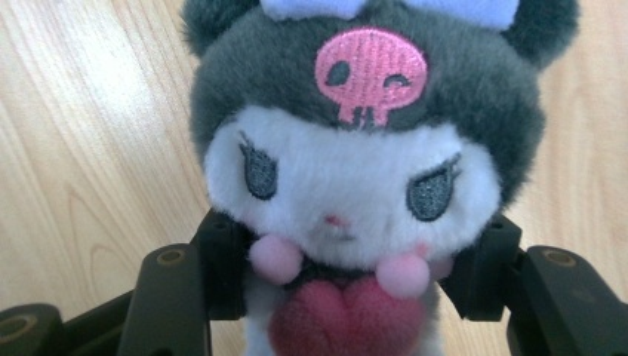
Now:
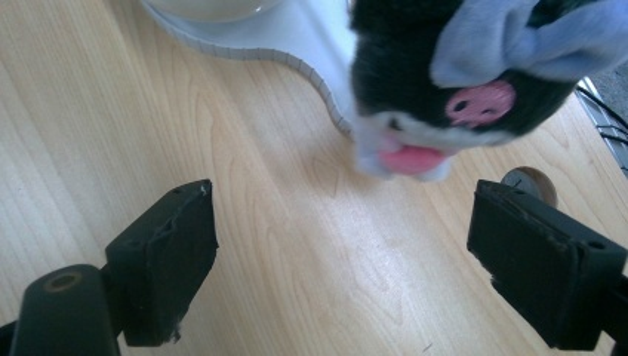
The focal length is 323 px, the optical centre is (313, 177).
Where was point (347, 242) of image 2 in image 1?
out of view
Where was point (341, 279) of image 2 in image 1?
out of view
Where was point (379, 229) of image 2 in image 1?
out of view
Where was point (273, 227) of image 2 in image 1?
[585, 89]
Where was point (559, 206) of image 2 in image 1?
out of view
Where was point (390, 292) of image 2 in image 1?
out of view
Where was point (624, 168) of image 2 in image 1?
out of view
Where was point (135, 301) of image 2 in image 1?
on the gripper
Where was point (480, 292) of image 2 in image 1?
out of view
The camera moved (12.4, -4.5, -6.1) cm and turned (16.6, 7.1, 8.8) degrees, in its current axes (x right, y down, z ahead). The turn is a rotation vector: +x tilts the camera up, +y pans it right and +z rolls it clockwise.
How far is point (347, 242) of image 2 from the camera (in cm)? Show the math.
Match in image 1: out of view, so can't triangulate
Estimated depth ≈ 22.6 cm
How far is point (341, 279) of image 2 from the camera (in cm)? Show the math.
Match in image 1: out of view, so can't triangulate
Estimated depth ≈ 22.2 cm
